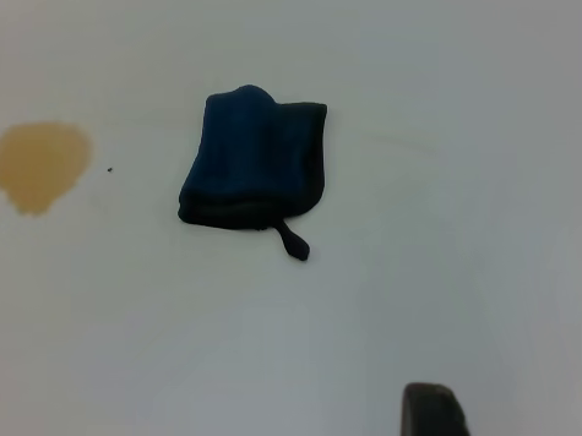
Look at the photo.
How far away does the rag at (254, 162) sit from the point where this was shot? Use mm. Number only. 566
distance camera the stain at (39, 165)
Use mm. Number only. 600
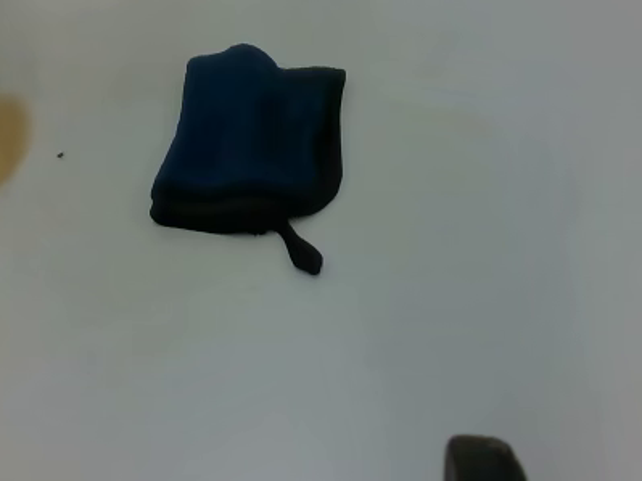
How far away does the rag at (248, 148) sit from the point where this was shot? Use mm. Number only. 563
distance camera the surface at (13, 467)
Use mm. Number only. 483
